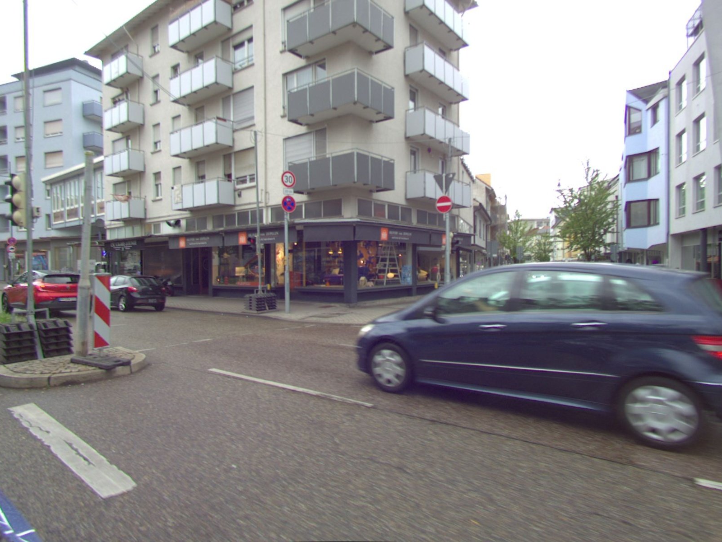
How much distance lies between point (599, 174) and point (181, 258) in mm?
35825

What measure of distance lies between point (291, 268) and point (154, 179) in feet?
37.0

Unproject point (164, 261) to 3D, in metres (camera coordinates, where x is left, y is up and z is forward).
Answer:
(11.56, 0.56, 25.97)

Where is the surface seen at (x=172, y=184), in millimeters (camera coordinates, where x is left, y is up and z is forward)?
(10792, 4815, 25368)

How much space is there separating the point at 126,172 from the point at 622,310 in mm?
28819

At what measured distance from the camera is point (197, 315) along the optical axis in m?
17.3

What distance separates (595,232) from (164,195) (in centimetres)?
3462

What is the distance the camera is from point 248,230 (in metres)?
17.9

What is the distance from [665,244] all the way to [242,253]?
2732 cm

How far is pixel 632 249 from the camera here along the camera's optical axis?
3667 centimetres

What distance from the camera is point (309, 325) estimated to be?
13579 millimetres

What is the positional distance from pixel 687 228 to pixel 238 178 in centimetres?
2475

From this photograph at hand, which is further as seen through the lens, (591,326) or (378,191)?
(378,191)

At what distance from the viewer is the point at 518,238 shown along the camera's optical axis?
42996 millimetres

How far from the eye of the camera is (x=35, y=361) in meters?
7.02

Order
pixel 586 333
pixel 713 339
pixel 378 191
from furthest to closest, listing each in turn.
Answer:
1. pixel 378 191
2. pixel 586 333
3. pixel 713 339

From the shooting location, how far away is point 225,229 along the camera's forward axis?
22.5 metres

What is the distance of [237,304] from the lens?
2025cm

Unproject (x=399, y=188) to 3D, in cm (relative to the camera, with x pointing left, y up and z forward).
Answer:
(-173, 366, 2052)

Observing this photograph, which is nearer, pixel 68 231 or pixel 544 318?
pixel 544 318

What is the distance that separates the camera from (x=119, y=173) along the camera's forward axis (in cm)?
2695

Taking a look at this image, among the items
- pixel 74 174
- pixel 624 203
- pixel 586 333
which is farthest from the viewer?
pixel 624 203
